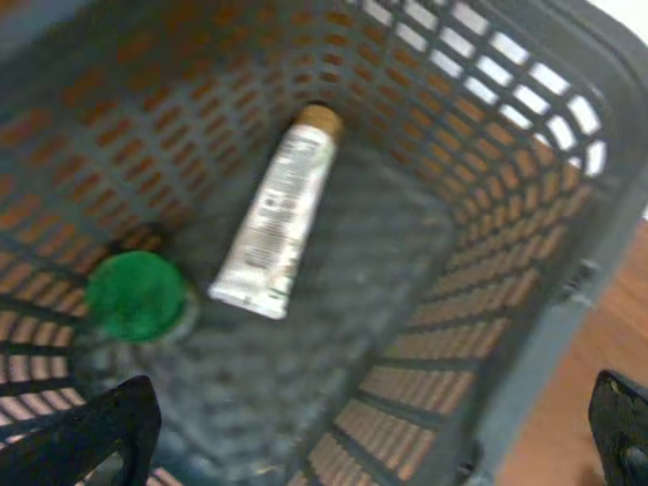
**Question:** Along the approach direction, how far must the gripper still advance to reach the basket at (593, 176) in cm? Roughly is fine.
**Answer:** 20 centimetres

**Question:** The tube at (276, 215) on the left side of the tool?
**Answer:** Yes

**Question:** How far does the hand need to go straight ahead to be even with the green-lidded jar at (134, 293) in cm? Roughly is fine.
**Answer:** 20 centimetres

**Question:** Left or right of the gripper: the green-lidded jar at (134, 293)?
**Answer:** Left

**Question:** Should the end effector go left or right so it's aligned with the basket at (593, 176)?
**Answer:** Right

**Question:** Along the approach axis only, how far from the fingertips to the tube at (276, 215) in cm? Roughly is fine.
**Answer:** 32 centimetres

